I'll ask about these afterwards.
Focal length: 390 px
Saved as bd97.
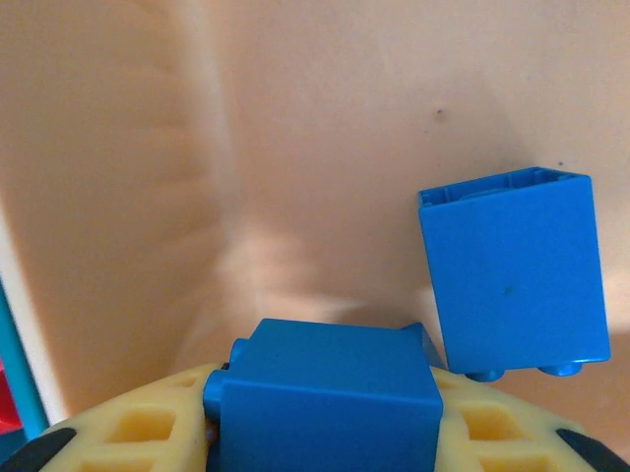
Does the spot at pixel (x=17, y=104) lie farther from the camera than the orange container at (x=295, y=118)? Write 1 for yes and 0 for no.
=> 0
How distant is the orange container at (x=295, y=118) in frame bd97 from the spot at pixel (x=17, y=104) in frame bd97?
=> 66 mm.
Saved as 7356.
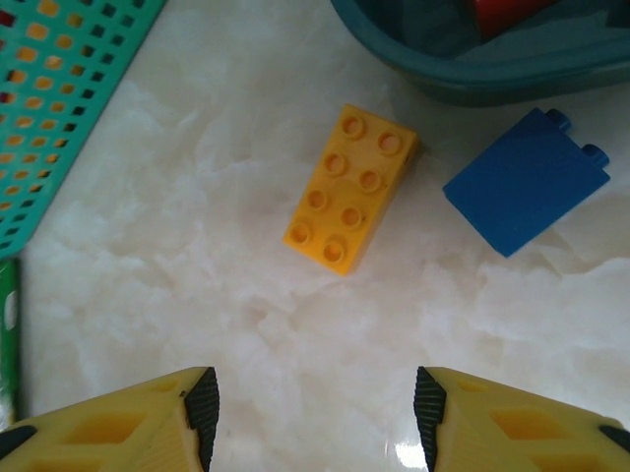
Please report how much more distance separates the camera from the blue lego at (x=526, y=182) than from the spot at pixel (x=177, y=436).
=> 55 mm.
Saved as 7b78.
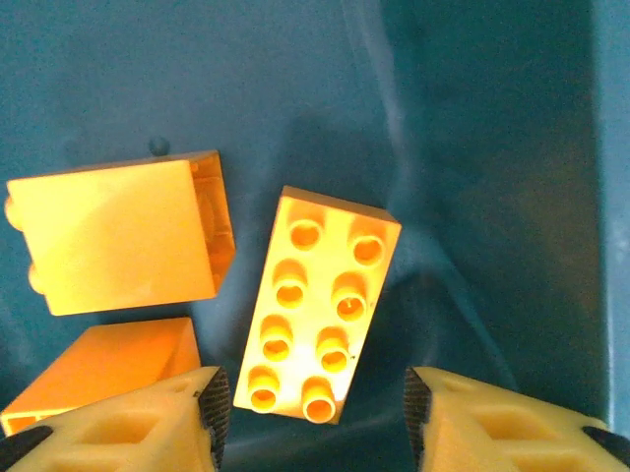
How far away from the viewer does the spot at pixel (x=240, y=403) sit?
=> 111 mm.
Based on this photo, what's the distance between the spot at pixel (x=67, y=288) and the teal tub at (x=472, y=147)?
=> 95 mm.
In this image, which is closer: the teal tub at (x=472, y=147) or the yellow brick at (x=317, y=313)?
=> The teal tub.
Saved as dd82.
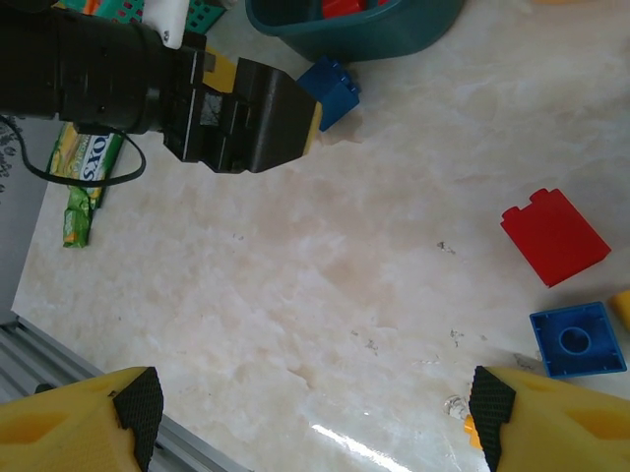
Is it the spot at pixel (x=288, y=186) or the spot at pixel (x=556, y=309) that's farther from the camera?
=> The spot at pixel (x=288, y=186).
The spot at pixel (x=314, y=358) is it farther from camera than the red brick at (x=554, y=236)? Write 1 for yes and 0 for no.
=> 1
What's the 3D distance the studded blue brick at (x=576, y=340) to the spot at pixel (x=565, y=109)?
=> 133 mm.
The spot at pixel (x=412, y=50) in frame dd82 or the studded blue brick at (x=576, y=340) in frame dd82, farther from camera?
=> The spot at pixel (x=412, y=50) in frame dd82.
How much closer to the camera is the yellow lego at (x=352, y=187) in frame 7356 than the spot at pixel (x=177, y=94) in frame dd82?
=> 56 mm.
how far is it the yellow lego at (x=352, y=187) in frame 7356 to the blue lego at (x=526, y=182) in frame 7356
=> 62 mm.
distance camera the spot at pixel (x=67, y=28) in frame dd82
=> 179 mm.
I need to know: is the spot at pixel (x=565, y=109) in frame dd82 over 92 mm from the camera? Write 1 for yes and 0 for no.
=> 1
